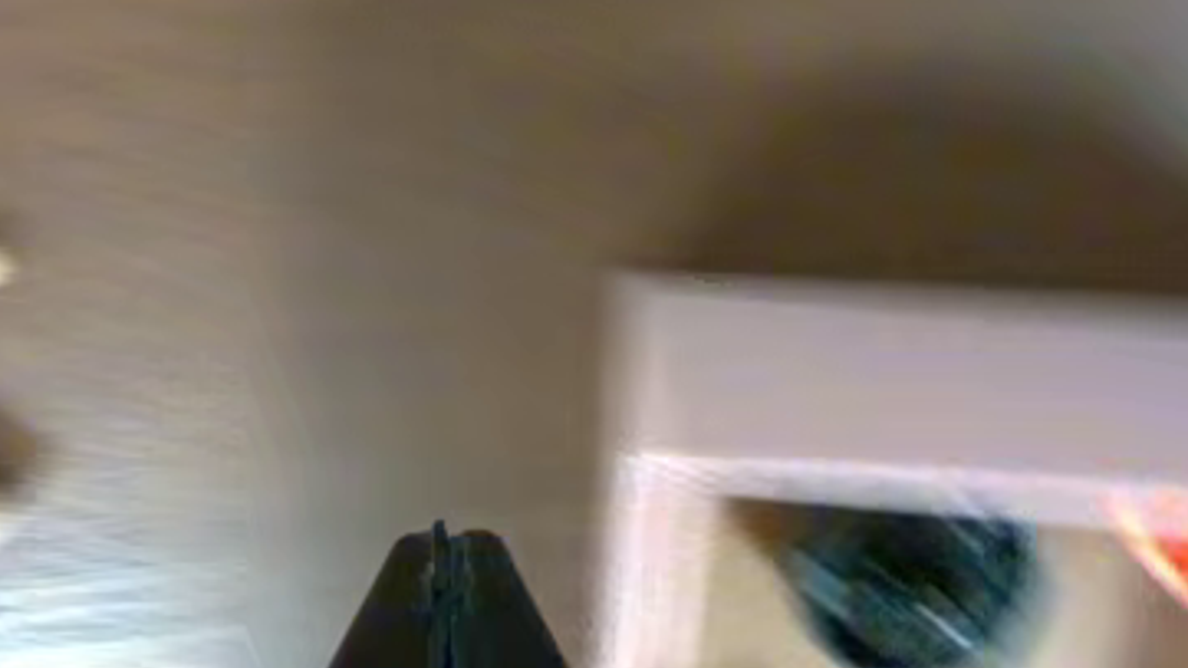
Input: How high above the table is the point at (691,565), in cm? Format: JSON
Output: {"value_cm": 0.0}
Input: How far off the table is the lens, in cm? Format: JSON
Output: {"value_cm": 24.3}
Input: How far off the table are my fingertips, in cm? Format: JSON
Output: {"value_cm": 15.6}
